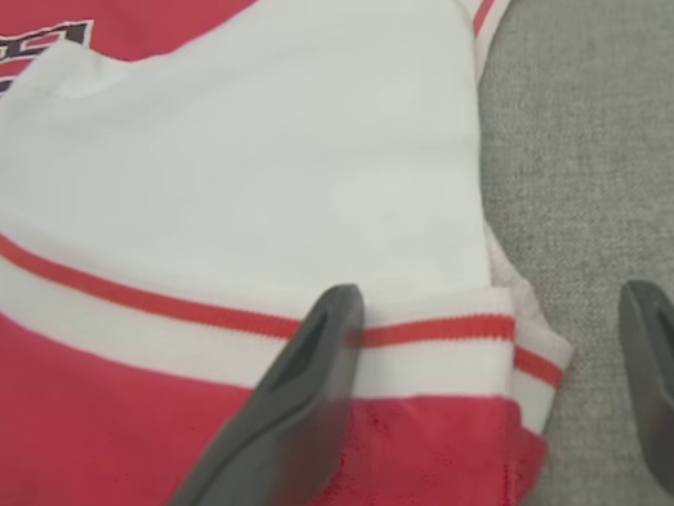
Q1. Is the camera more than 200 millimetres away from the point at <556, 474>?
A1. no

Q2. I need the actual distance from the point at <529, 360> to the point at <663, 103>, not the on-screen one.
A2. 75 millimetres

Q3. Range to the point at <30, 505>?
A3. 121 millimetres

Q4. Nearer to camera: the point at <107, 155>, or the point at <529, 360>?
A4. the point at <529, 360>

Q5. Which is at less depth: the point at <503, 333> or the point at <663, 103>?
A5. the point at <503, 333>

Q6. How far does the camera sit from the point at <433, 198>?
A6. 126 millimetres

Q7. What's the spatial distance between the point at <433, 198> and the point at <30, 505>?
A7. 88 millimetres

